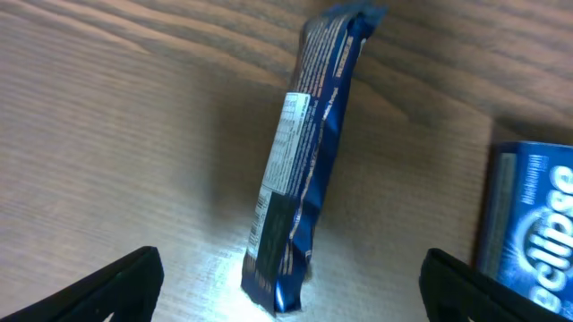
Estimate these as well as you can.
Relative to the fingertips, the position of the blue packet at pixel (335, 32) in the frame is higher.
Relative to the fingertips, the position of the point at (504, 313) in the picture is lower.
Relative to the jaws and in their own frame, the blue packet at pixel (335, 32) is 1 inch right, 3 inches up and 2 inches forward.
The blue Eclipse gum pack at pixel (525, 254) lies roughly 4 inches from the fingertips.
